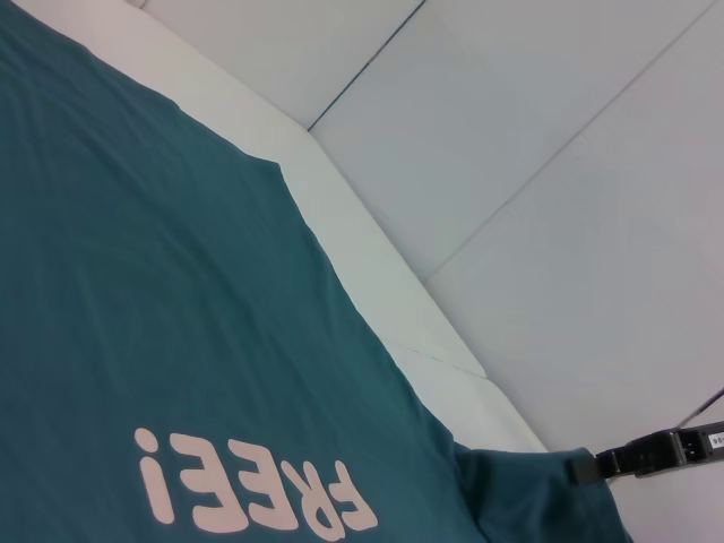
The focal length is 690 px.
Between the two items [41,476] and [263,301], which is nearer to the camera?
[41,476]

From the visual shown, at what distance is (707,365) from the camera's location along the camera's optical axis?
795 mm

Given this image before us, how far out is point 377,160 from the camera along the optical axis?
1.118m

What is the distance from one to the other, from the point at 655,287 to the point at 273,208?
473 mm

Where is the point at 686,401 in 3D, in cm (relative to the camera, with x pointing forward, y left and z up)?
(79.9, -38.0, -14.4)

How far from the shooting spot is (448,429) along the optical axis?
23.60 inches

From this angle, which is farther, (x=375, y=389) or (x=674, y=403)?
(x=674, y=403)

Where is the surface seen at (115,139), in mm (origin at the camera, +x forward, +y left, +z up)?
(539, 185, 106)

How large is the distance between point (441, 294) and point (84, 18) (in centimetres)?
57.8

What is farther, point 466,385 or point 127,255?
point 466,385

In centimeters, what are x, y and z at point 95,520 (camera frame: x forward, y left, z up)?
(26.2, 9.7, -9.2)

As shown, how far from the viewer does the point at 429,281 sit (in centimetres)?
102.3

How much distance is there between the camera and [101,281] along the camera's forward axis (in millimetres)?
383

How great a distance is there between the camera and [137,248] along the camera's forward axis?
0.442 metres

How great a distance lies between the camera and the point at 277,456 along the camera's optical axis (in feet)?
1.276

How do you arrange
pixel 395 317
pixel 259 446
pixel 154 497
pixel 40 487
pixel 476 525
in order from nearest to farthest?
1. pixel 40 487
2. pixel 154 497
3. pixel 259 446
4. pixel 476 525
5. pixel 395 317

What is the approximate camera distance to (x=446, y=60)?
1.069 meters

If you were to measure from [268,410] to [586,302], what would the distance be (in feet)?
1.910

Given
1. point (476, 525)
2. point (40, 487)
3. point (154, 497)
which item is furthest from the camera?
point (476, 525)

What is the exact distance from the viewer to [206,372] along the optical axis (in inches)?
15.56

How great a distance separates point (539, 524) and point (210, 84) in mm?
679

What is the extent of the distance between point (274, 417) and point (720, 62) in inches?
28.65

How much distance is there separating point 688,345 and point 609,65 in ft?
1.236
